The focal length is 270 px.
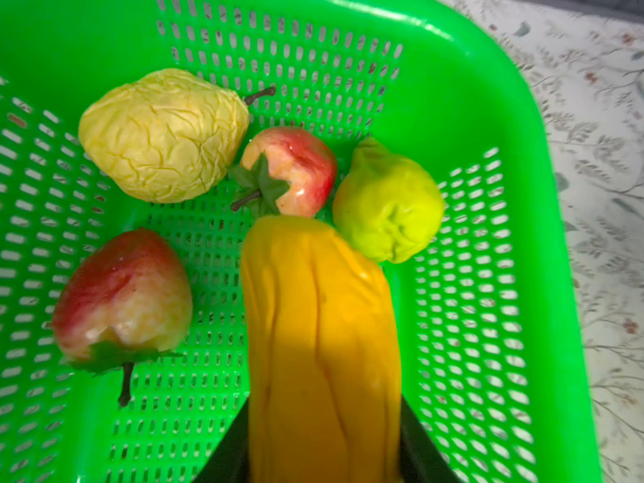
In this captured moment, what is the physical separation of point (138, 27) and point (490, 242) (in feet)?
0.68

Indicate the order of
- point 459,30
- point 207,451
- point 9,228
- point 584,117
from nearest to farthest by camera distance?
point 9,228, point 459,30, point 207,451, point 584,117

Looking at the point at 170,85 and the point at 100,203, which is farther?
the point at 100,203

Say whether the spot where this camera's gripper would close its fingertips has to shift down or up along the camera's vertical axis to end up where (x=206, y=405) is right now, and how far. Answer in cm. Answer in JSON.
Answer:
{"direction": "down", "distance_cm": 4.3}

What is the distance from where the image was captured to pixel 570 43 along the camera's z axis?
0.992 ft

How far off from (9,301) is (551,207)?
0.821 ft

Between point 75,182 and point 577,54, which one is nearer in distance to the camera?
point 75,182

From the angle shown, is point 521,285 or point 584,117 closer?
point 521,285

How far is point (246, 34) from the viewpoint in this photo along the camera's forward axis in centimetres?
14.4

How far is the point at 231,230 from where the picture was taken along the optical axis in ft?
0.63

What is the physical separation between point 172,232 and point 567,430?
0.23 meters

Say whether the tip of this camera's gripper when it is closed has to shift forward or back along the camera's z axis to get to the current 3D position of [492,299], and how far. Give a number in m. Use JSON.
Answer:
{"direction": "forward", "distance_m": 0.047}

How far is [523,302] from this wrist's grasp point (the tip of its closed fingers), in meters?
0.10

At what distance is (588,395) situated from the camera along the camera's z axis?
112mm

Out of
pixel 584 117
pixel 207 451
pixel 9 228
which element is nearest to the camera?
pixel 9 228

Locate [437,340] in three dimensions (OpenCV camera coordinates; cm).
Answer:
(7.3, 5.9, 17.2)

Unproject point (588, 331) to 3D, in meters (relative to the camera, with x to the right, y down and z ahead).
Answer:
(0.232, 0.073, 0.233)

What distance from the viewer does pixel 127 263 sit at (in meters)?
0.14

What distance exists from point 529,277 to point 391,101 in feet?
0.41

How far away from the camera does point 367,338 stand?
66mm

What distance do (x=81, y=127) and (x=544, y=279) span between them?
0.759 ft

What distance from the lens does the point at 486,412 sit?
0.449ft

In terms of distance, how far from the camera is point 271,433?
0.06 metres

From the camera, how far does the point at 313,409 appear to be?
0.06 metres

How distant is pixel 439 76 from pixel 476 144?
42 mm

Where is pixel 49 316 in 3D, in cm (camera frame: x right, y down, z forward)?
(-13.7, 3.5, 13.6)

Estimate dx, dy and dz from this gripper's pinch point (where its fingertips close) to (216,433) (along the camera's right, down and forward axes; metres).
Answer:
(-0.064, 0.058, 0.071)
